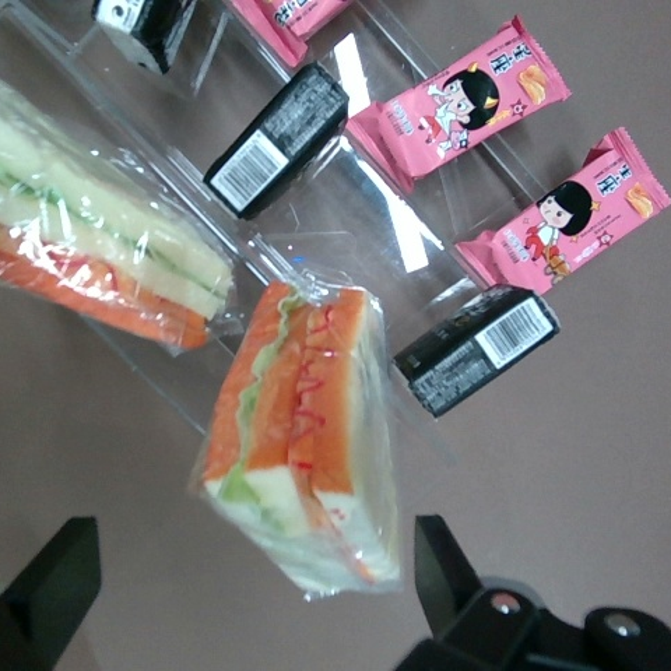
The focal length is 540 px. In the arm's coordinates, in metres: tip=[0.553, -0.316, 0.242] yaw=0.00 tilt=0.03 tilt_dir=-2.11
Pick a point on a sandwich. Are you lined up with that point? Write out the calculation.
Sandwich: at (297, 435)
Spot straight below the gripper: (261, 521)
Error right in the image ≈ 0.011 m
Error up in the image ≈ 0.024 m
Image right, in the arm's axes = (cos(yaw), sin(yaw)) = (cos(0.00), sin(0.00)) = (1.000, 0.000)
Image up, in the arm's axes = (-sin(yaw), cos(yaw)) = (0.000, 1.000)
Move = error right × image right + error up × image up = 0.011 × (1.000, 0.000) + 0.024 × (0.000, 1.000) = (0.011, 0.024) m
Goal = tip + move = (0.553, -0.316) + (0.011, 0.024) = (0.564, -0.292) m
Distance to move = √(0.011² + 0.024²) = 0.026 m
Lined up (within 0.02 m)? 0.026 ≥ 0.02, so no
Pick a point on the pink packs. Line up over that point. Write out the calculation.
Pink packs: at (477, 105)
Spot straight below the gripper: (261, 521)
Error right in the image ≈ 0.116 m
Error up in the image ≈ 0.159 m
Image right, in the arm's axes = (cos(yaw), sin(yaw)) = (cos(0.00), sin(0.00)) = (1.000, 0.000)
Image up, in the arm's axes = (-sin(yaw), cos(yaw)) = (0.000, 1.000)
Move = error right × image right + error up × image up = 0.116 × (1.000, 0.000) + 0.159 × (0.000, 1.000) = (0.116, 0.159) m
Goal = tip + move = (0.553, -0.316) + (0.116, 0.159) = (0.669, -0.157) m
Distance to move = √(0.116² + 0.159²) = 0.197 m
Already lined up (within 0.02 m)? 0.197 ≥ 0.02, so no
